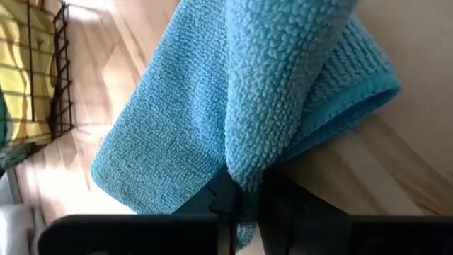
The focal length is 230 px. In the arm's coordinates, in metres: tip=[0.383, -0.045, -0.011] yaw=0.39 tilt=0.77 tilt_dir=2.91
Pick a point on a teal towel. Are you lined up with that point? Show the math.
Teal towel: at (233, 106)
Where the gripper would land if it went straight down: (254, 168)
Offset right in the picture ≈ 0.013 m (as if seen from straight overhead; perspective puts the point's pixel left of the landing spot)
Offset up in the picture ≈ 0.025 m
Picture right, in the arm's axes = (cos(yaw), sin(yaw)) = (cos(0.39), sin(0.39)) = (0.925, 0.380)
Picture up, in the arm's axes = (-sin(yaw), cos(yaw)) = (-0.380, 0.925)
Move = offset right × picture right + offset up × picture up = 0.013 × (0.925, 0.380) + 0.025 × (-0.380, 0.925) = (0.003, 0.028) m
Goal = tip + move = (0.383, -0.045) + (0.003, 0.028) = (0.386, -0.017) m
Distance to move = √(0.003² + 0.028²) = 0.028 m
Lined up (within 0.02 m)? 0.028 ≥ 0.02, so no
